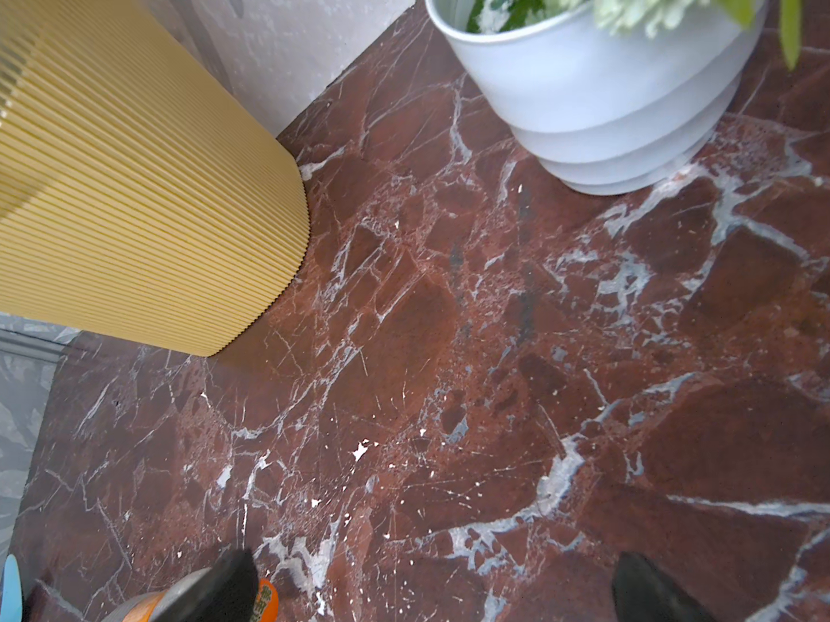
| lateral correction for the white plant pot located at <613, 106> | Right. |
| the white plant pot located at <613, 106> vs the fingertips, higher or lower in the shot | Higher. |
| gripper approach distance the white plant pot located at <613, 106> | 10.7 centimetres. |
